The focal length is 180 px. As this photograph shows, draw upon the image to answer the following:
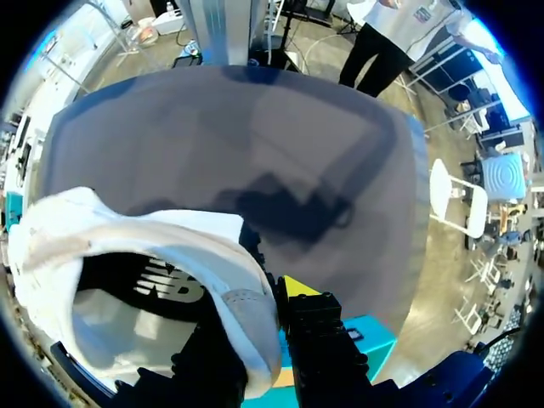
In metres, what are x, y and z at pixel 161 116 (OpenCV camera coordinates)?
(-0.265, -0.221, 0.335)

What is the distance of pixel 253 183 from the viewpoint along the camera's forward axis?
1.186 ft

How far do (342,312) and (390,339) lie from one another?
0.516 feet

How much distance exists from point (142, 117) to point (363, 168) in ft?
1.886

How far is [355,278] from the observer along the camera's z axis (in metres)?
0.390

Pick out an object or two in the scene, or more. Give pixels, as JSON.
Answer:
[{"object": "heel collar", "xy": [246, 314]}]

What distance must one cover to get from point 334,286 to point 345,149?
1.085 ft

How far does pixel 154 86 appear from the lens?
0.329m

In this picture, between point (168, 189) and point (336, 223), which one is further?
point (336, 223)

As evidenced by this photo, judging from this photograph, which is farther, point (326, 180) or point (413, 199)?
point (413, 199)

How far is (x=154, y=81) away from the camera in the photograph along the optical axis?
0.328m

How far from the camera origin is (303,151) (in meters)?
0.375

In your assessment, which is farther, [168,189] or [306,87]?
[306,87]

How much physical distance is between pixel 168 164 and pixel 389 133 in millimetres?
591

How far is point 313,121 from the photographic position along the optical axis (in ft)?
1.245

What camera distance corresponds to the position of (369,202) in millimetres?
396

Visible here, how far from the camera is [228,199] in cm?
35.5

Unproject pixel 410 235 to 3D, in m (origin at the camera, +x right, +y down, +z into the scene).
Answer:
(0.420, 0.081, 0.418)
